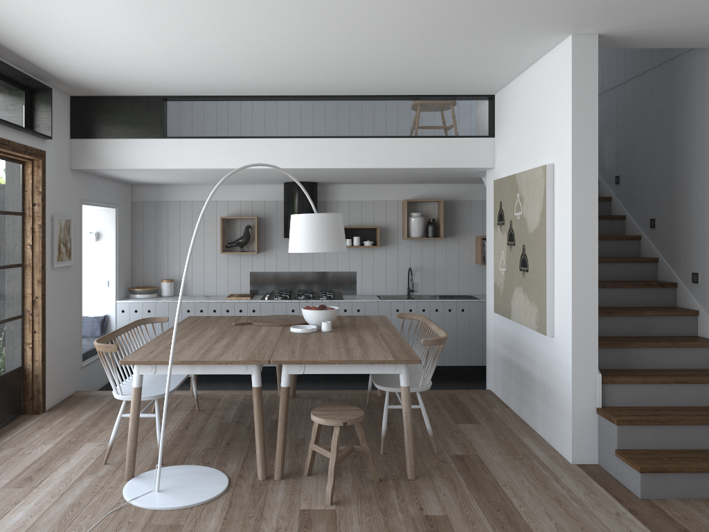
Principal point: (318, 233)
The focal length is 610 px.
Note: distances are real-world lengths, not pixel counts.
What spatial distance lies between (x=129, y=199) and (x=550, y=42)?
17.4 ft

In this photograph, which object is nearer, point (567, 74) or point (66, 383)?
point (567, 74)

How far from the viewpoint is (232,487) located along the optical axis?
12.1 ft

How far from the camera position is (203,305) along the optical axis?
23.5 ft

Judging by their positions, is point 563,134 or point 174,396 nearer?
point 563,134

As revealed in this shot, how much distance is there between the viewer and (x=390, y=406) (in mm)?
4272

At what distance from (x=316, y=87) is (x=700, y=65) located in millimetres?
3036

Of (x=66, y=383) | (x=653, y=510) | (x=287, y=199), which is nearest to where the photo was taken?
(x=653, y=510)

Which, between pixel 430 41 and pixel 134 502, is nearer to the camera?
pixel 134 502

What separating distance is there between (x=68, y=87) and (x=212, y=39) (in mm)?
2046

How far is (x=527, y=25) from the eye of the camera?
3.89 meters

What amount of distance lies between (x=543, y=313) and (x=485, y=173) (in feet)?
7.65

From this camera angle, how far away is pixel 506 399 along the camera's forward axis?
546 centimetres

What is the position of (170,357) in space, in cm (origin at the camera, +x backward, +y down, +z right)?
(-368, 74, -89)

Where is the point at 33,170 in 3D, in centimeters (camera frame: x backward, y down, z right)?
(-521, -53, -243)

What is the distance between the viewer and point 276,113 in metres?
5.89

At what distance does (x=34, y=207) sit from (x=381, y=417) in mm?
3426

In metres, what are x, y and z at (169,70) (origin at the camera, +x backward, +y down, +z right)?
(-4.92, -1.31, -1.20)

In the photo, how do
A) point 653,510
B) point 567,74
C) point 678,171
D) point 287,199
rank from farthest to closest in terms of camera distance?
point 287,199
point 678,171
point 567,74
point 653,510

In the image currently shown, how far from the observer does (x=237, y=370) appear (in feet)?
12.6

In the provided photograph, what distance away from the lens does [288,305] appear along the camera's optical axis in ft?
23.5

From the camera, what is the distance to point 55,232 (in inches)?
215

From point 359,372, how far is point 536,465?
1367 millimetres
